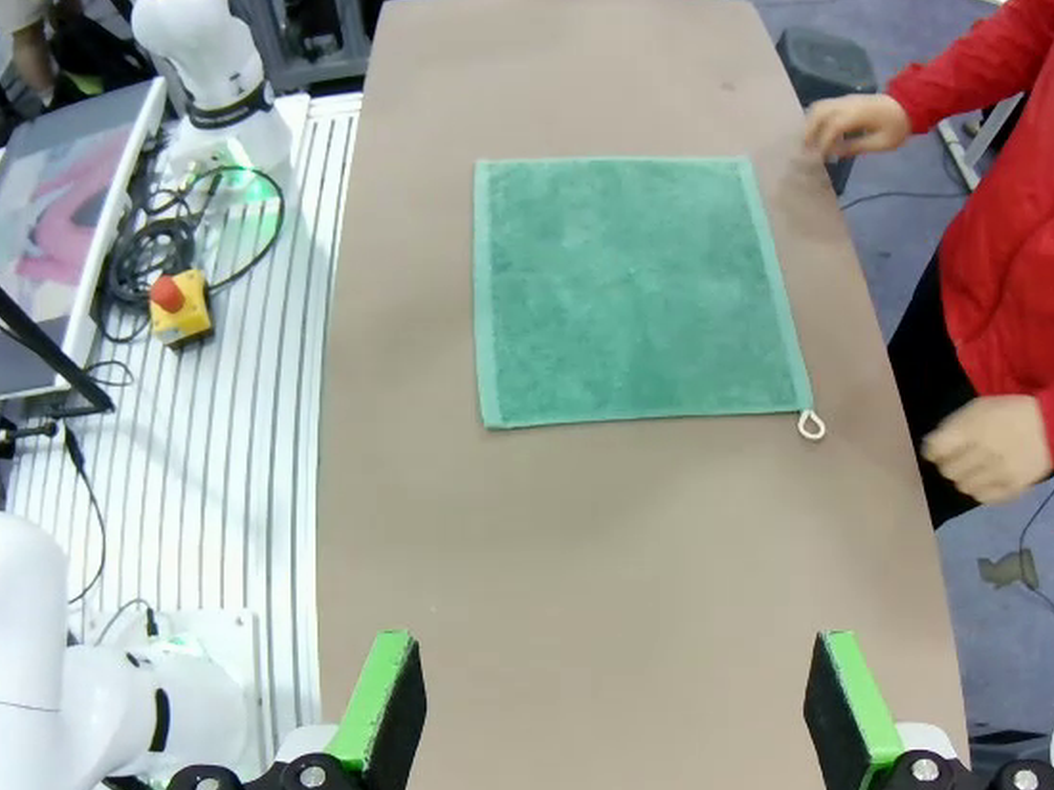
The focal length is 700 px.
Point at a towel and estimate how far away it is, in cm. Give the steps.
Location: (628, 280)
Edge pixels: (472, 296), (782, 279)
Span in pixels = sqrt((782 - 472)**2 + (296 - 279)**2) = 310 px
Physical span ~ 34.0 cm
Depth = focal length * physical span / span in pixels = 700 * 34.0 / 310 = 76.8 cm
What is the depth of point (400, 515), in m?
0.617
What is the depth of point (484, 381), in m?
0.668
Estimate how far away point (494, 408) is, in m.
0.659
